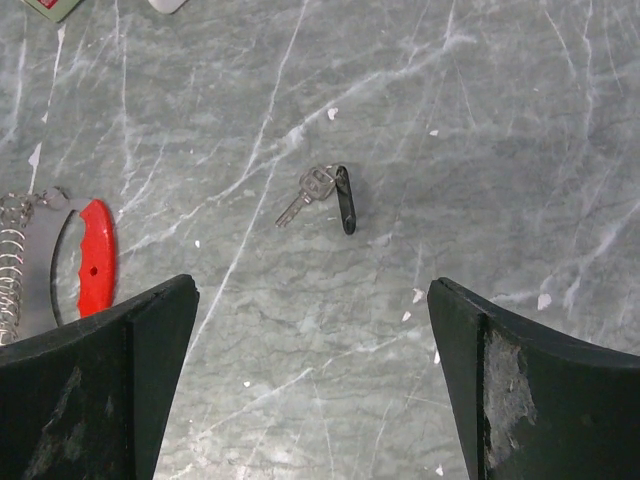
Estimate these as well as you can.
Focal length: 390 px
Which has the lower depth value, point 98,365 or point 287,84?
point 98,365
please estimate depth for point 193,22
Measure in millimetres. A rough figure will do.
334 millimetres
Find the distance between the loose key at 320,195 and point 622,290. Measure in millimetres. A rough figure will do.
201 millimetres
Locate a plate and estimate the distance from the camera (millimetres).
not in this picture
